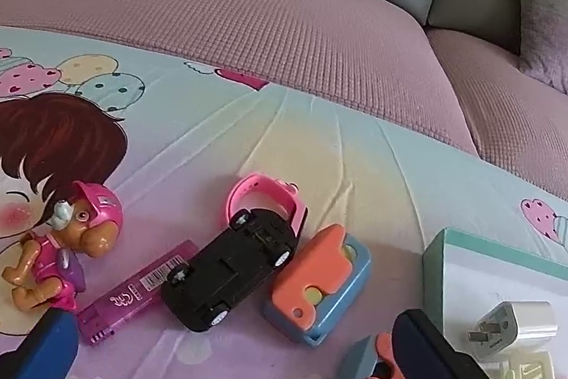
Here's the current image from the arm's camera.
Quick one: is the black toy car @ column 201, row 291 under 6 cm wide?
Answer: Yes.
What is the true length of the black toy car @ column 201, row 291, not its size in pixels?
Answer: About 7.5 cm.
distance camera the white charger @ column 514, row 325
Answer: About 16.5 cm.
